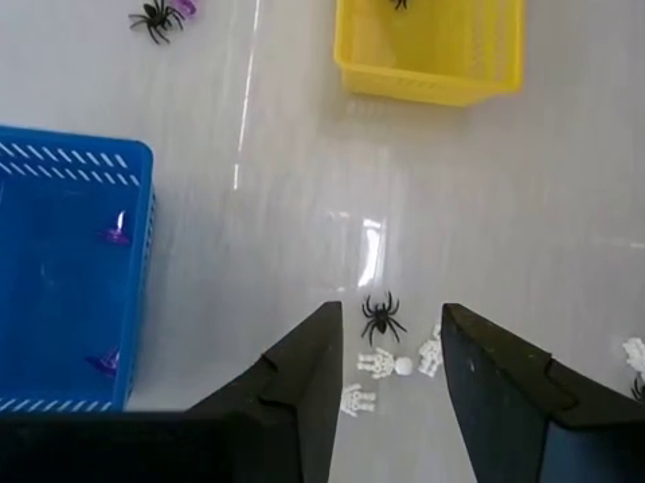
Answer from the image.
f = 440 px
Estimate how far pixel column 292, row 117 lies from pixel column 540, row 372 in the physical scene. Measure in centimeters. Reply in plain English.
Straight line: 25.6 centimeters.
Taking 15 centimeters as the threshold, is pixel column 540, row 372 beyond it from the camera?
No
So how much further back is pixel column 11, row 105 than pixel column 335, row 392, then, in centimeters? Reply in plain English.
19.2 centimeters behind.
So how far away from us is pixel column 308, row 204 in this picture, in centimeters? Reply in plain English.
It's about 28.8 centimeters away.
